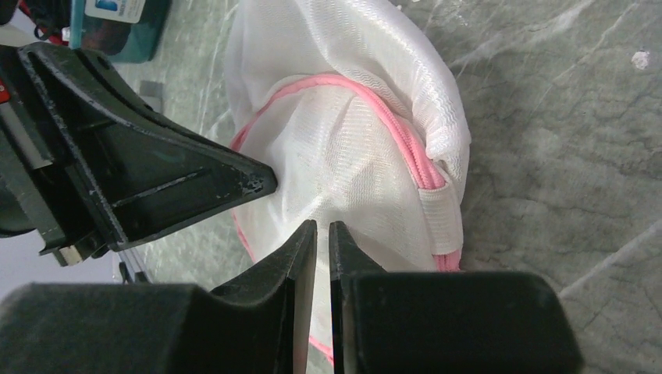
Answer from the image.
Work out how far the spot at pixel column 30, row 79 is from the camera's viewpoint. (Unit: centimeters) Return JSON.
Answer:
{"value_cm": 14.4}
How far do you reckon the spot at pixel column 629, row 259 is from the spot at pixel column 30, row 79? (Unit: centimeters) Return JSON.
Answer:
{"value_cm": 23.3}
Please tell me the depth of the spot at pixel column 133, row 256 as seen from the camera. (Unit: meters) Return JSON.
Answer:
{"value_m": 0.575}
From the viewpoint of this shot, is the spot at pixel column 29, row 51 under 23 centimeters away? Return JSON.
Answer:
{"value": true}
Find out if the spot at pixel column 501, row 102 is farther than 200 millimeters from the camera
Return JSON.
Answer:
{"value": false}
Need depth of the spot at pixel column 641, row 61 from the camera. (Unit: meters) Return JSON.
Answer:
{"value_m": 0.095}
